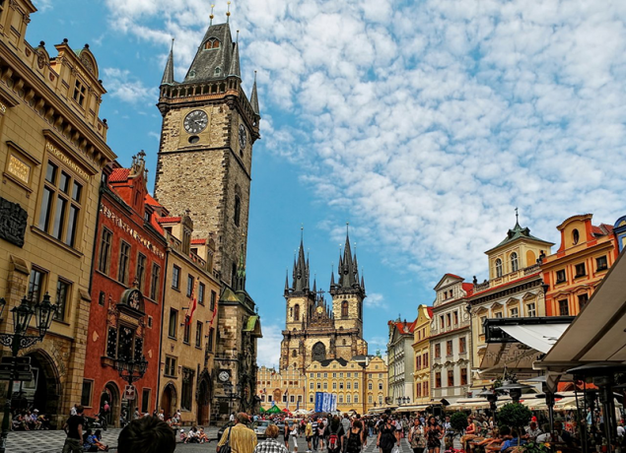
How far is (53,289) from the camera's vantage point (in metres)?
20.9

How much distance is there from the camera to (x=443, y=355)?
50.3m

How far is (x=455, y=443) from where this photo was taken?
32.8 m

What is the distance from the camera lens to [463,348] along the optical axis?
4666 cm

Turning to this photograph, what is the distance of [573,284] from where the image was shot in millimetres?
34938

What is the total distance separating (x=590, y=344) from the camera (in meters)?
8.98

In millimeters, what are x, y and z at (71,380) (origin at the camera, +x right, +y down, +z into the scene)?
(-8882, 5674, 21656)

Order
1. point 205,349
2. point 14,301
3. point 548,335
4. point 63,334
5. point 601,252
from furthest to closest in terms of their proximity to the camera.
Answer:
point 205,349 → point 601,252 → point 63,334 → point 14,301 → point 548,335

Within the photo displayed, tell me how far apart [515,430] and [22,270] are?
14976 mm

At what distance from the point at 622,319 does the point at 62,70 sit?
20892mm

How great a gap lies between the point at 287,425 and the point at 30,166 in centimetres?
1953

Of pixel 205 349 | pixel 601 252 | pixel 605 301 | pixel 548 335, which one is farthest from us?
pixel 205 349

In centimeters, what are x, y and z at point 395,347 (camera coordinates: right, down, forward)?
(1083, 1579, 7700)

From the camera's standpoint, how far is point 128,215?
93.3ft

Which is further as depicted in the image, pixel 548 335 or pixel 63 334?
pixel 63 334

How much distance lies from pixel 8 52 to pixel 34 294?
786 centimetres

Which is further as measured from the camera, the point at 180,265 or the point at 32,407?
the point at 180,265

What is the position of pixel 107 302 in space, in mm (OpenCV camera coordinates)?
(-8994, 3351, 25828)

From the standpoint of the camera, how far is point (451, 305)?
162 feet

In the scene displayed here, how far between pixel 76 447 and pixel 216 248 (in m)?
35.5

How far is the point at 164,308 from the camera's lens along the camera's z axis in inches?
1294

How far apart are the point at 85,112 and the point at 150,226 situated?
29.3 ft
